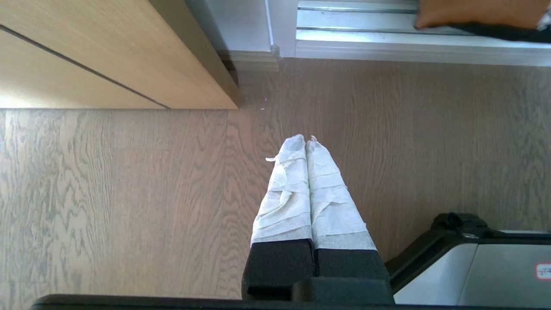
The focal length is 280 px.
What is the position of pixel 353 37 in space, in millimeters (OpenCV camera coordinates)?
(165, -258, 587)

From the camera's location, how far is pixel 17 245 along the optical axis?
0.681 metres

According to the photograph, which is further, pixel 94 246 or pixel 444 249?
pixel 94 246

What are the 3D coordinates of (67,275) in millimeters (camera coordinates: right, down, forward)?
(-502, 281, 673)

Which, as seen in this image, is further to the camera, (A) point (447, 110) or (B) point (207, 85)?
(A) point (447, 110)

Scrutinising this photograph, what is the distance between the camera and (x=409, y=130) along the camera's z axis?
2.112 feet

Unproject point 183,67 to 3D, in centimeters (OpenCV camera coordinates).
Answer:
(-12.2, -12.3, 37.1)

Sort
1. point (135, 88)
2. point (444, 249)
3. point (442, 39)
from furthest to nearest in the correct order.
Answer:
point (442, 39)
point (135, 88)
point (444, 249)

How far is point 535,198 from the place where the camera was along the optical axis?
63.0 cm

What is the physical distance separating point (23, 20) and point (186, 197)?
460mm

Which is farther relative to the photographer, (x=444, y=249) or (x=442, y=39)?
(x=442, y=39)

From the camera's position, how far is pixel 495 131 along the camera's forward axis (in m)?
0.636

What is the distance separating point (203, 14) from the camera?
1.506 ft

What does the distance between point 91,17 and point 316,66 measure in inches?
19.59

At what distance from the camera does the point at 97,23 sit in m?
0.251

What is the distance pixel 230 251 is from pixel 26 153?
548mm

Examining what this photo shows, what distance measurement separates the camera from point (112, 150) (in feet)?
2.167

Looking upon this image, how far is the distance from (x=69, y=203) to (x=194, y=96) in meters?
0.437

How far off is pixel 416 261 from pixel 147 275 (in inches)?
22.82

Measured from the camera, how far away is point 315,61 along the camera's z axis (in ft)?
2.153

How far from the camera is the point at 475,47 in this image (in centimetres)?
57.8

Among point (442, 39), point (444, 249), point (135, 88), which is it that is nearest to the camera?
point (444, 249)

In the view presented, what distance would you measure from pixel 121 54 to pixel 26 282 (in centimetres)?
69.8
